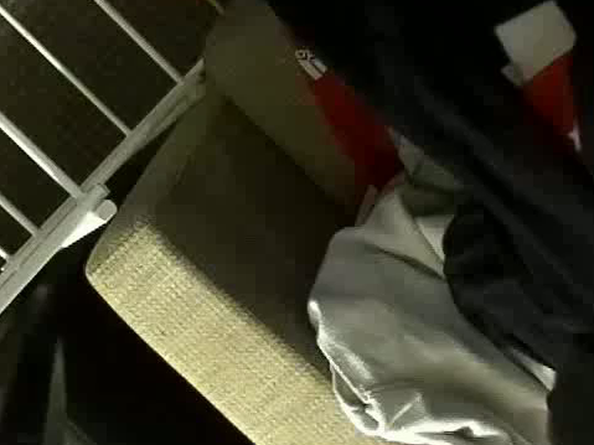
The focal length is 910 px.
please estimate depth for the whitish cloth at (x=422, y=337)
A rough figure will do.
75 cm
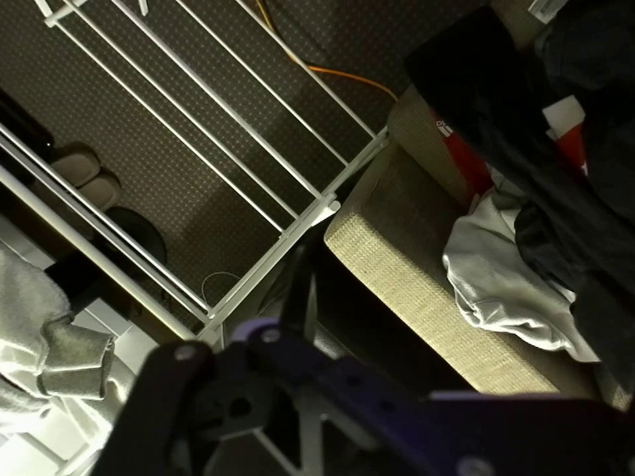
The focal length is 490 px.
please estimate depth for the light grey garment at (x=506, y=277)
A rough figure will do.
71 cm
